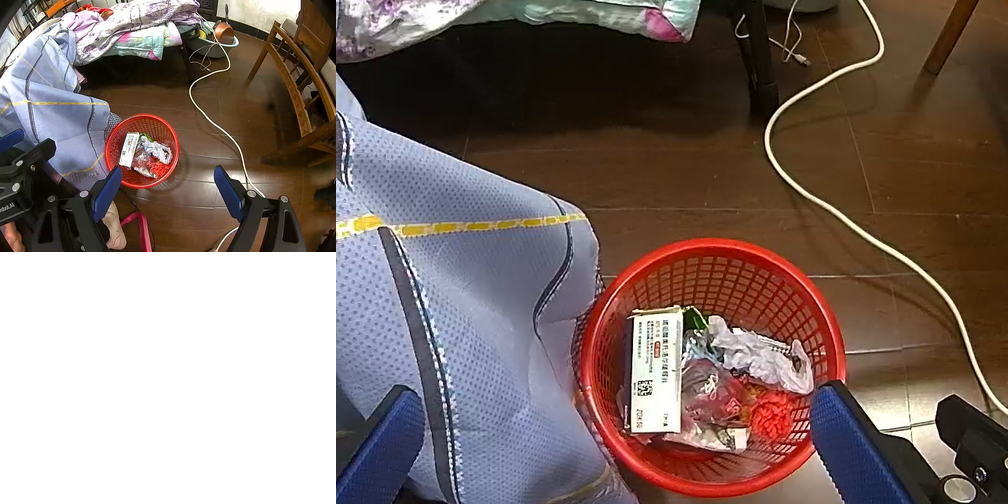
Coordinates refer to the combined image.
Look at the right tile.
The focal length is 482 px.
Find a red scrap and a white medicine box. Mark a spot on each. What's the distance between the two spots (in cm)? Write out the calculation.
Red scrap: at (773, 418), depth ~ 37.3 cm
White medicine box: at (654, 372), depth ~ 38.7 cm
Difference in the image plane ~ 10.9 cm
Depth difference = 38.7 - 37.3 = 1.4 cm
Distance = sqrt(difference in the image plane**2 + depth difference**2) = sqrt(10.9**2 + 1.4**2) = 11.0 cm
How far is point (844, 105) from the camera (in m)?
0.692
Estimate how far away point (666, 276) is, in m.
0.420
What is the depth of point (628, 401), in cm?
39.9
